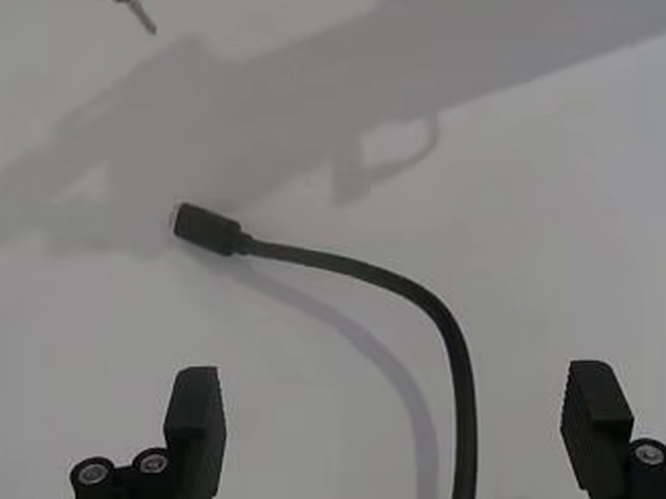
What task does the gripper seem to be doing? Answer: Probably picking up or handling a cable
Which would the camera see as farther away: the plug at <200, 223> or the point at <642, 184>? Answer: plug at <200, 223>
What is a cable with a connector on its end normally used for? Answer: It is normally used to carry power or data between devices.
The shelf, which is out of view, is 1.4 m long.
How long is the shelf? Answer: The shelf is 1.4 m long.
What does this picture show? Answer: A black cable with a connector on its end sits between two dark gripper fingers over a pale surface, with a shadow cast across it.
